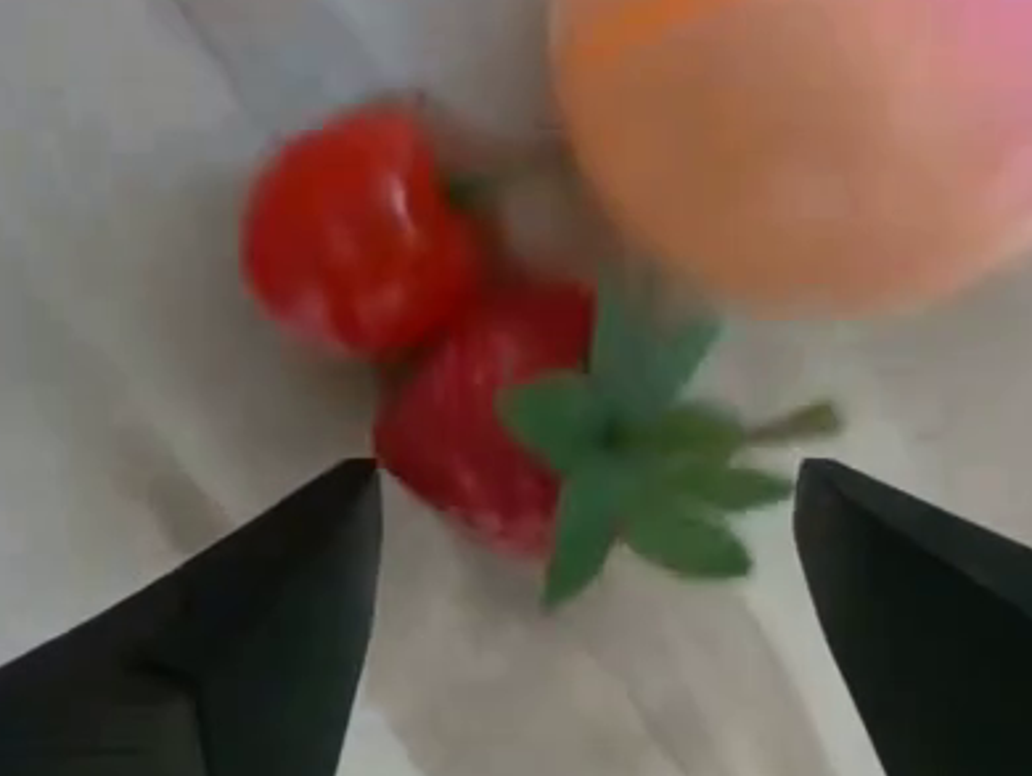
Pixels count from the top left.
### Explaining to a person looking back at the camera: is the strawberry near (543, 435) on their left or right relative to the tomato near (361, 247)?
left

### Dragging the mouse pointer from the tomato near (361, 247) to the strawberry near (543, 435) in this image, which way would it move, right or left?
right

